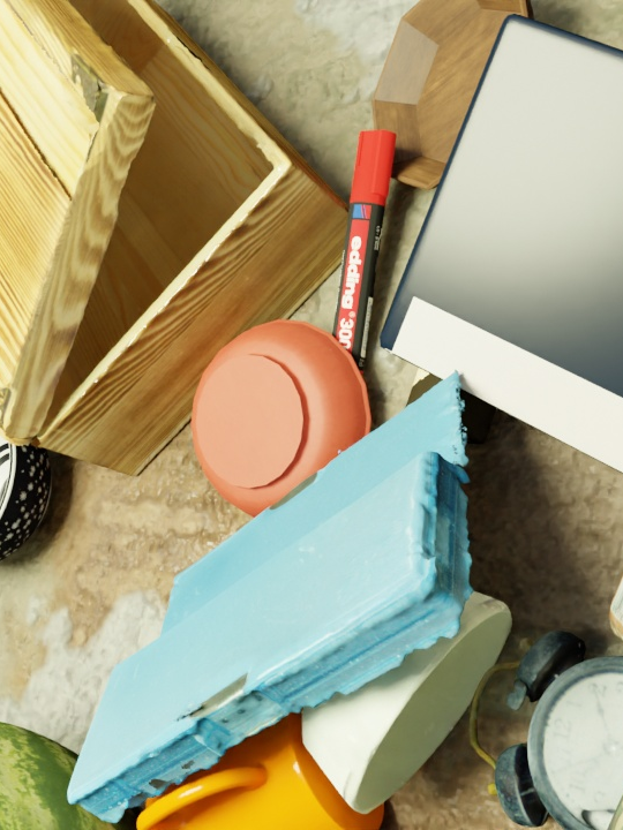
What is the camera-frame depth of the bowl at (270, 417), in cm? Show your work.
Opposite edges: (201, 468), (349, 351)
Physical size across the view ≈ 11.0 cm
Size in pixels = √((349 - 201)² + (468 - 351)²) = 189 px
Focal length ≈ 1060 px
Depth = focal length · physical size / size in pixels = 1060 · 11.0 / 189 = 61.7 cm
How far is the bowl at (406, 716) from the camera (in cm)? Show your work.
Opposite edges: (312, 757), (511, 618)
Physical size across the view ≈ 11.5 cm
Size in pixels = √((511 - 312)² + (757 - 618)²) = 243 px
Depth = focal length · physical size / size in pixels = 1060 · 11.5 / 243 = 50.2 cm
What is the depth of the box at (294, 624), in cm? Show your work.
Opposite edges: (69, 786), (465, 502)
Physical size across the view ≈ 23.7 cm
Size in pixels = √((465 - 69)² + (786 - 502)²) = 487 px
Depth = focal length · physical size / size in pixels = 1060 · 23.7 / 487 = 51.6 cm
